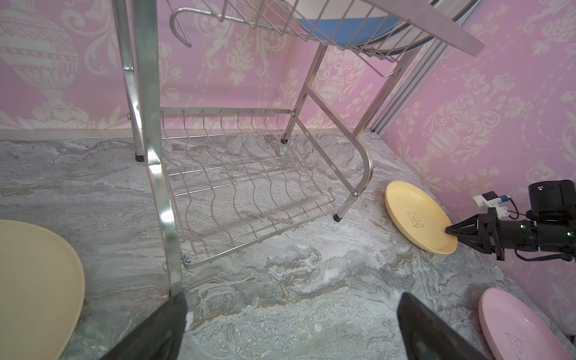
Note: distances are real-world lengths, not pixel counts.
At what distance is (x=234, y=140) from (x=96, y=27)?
0.268m

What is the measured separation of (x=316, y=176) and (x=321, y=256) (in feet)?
0.641

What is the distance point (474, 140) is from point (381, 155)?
25.7 cm

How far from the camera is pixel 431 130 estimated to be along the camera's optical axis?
72.2 centimetres

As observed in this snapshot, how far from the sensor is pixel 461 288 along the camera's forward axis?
0.463m

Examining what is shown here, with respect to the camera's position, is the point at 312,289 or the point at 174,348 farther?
the point at 312,289

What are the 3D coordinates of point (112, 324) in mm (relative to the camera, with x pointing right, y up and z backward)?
(-189, -146, -238)

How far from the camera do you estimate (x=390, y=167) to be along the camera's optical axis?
693mm

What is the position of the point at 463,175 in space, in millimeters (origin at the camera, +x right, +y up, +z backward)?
(543, 14, -664)

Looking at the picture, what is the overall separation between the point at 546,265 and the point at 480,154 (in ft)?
0.987

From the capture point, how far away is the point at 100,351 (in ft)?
0.732

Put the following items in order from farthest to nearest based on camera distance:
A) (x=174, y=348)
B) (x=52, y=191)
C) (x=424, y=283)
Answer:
1. (x=424, y=283)
2. (x=52, y=191)
3. (x=174, y=348)

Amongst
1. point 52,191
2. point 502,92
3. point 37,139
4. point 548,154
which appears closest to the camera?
point 52,191

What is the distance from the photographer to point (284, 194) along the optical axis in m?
0.451

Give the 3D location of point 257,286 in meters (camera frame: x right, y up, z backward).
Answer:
(-0.043, -0.143, -0.315)

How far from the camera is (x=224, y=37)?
1.286 feet

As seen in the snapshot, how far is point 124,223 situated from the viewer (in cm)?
30.7

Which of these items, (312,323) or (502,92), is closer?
(312,323)

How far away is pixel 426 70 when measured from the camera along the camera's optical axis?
0.699m

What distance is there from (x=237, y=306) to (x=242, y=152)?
0.290 meters

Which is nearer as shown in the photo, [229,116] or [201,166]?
[201,166]

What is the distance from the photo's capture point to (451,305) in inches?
16.71

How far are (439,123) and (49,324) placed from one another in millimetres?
924
